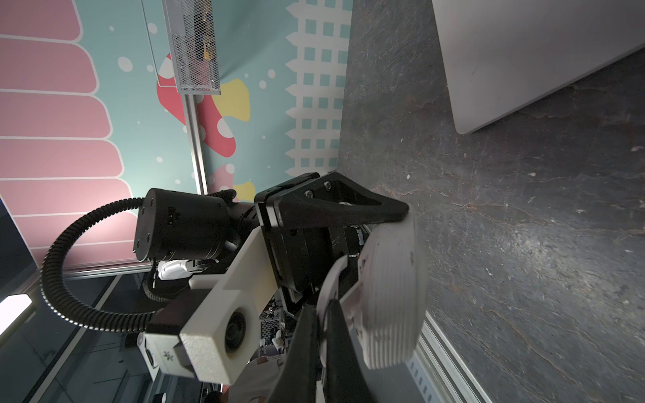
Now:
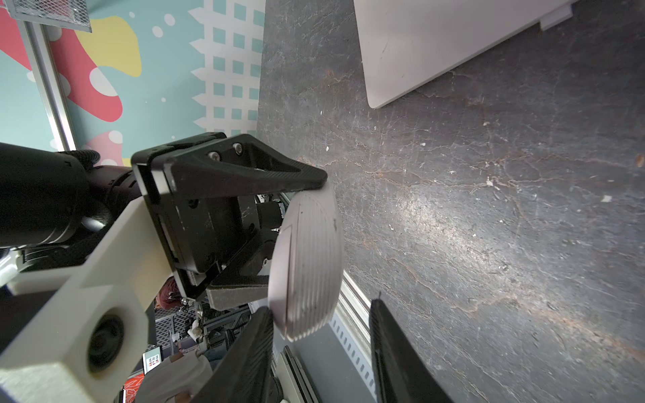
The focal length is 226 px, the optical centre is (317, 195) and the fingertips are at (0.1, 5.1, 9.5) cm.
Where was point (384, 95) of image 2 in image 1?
[476, 119]
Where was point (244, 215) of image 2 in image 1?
[334, 243]
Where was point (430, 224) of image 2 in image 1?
[547, 275]
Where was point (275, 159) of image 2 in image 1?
[359, 193]
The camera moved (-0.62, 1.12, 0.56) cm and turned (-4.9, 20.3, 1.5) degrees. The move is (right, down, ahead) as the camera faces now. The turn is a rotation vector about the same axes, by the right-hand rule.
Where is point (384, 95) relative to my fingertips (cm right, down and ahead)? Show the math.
Same point in image 1: (476, 119)
Lens distortion: small, but non-square pixels can throw off triangulation
Depth ≈ 26.7 cm
Right of the camera ≈ 7.9 cm
Down from the camera ≈ -11.1 cm
From the fingertips = (right, down, depth) - fingertips = (7.9, -11.1, 26.7) - (0.1, 5.1, 9.5) = (7.8, -16.2, 17.2) cm
Between the fingers? no
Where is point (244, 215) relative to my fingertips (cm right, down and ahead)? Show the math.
Same point in image 1: (334, 243)
Lens distortion: small, but non-square pixels can throw off triangulation
Depth ≈ 17.9 cm
Right of the camera = (x - centre x) * depth / focal length = (244 - 317) * 17.9 / 226 = -5.8 cm
Down from the camera = (y - centre y) * depth / focal length = (215 - 195) * 17.9 / 226 = 1.6 cm
From the fingertips = (right, down, depth) - fingertips = (-5.8, 1.6, 17.9) - (0.1, 5.1, 9.5) = (-5.9, -3.5, 8.4) cm
Between the fingers? no
